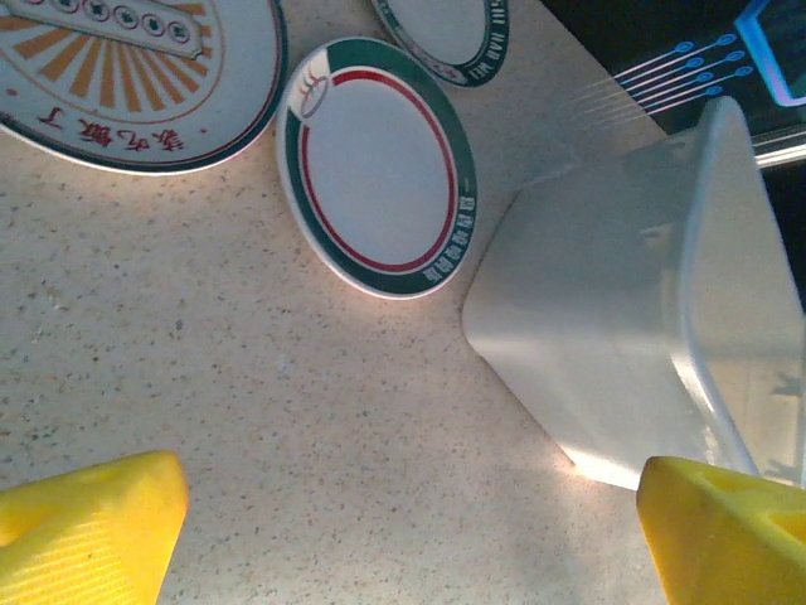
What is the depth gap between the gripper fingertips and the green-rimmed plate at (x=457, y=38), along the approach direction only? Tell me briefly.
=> The green-rimmed plate at (x=457, y=38): 41.5 centimetres.
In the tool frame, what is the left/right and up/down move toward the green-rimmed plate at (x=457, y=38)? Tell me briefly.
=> Just 3.9 centimetres to the right and 8.4 centimetres up.
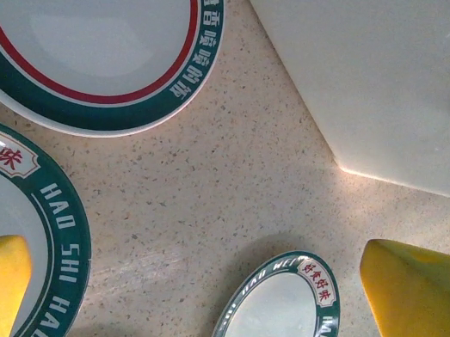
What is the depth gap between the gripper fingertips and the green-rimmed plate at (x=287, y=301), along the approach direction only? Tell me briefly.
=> The green-rimmed plate at (x=287, y=301): 15.8 centimetres.
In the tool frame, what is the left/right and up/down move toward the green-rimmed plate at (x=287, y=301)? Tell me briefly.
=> Just 9.6 centimetres to the right and 23.2 centimetres down.
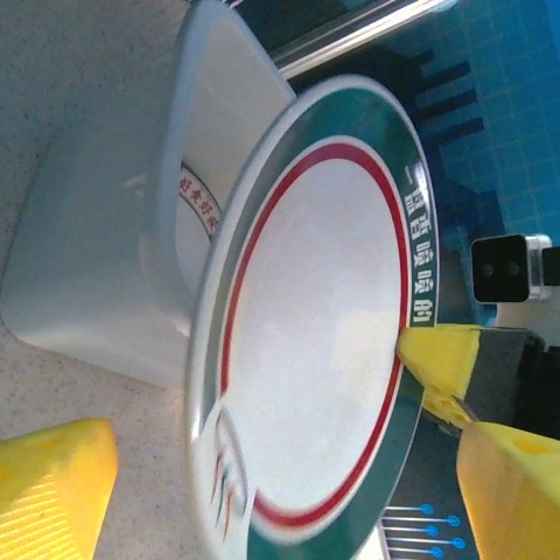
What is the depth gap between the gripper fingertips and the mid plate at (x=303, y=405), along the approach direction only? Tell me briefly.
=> The mid plate at (x=303, y=405): 6.9 centimetres.
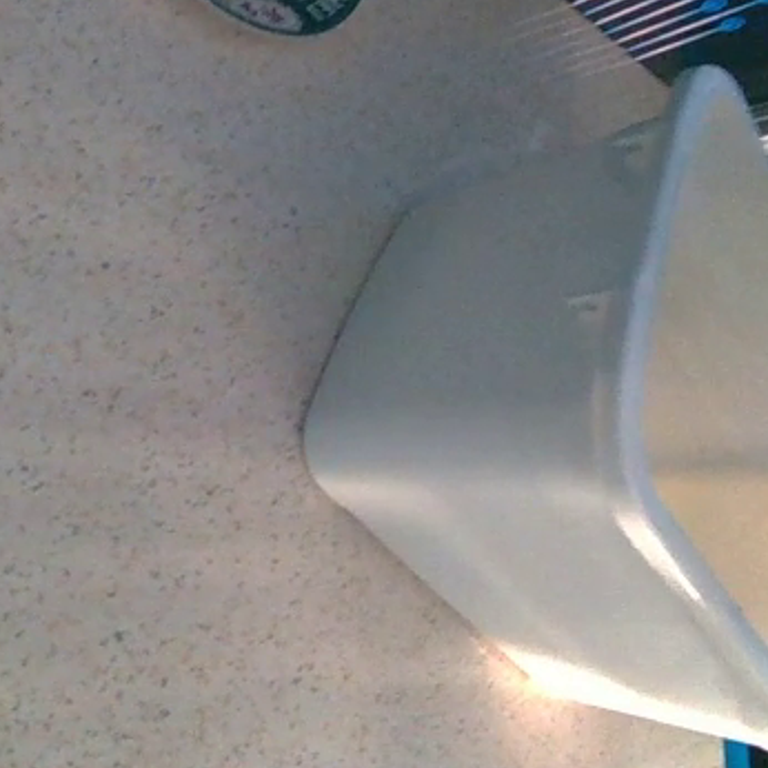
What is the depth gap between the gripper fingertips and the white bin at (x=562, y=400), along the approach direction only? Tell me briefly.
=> The white bin at (x=562, y=400): 18.3 centimetres.
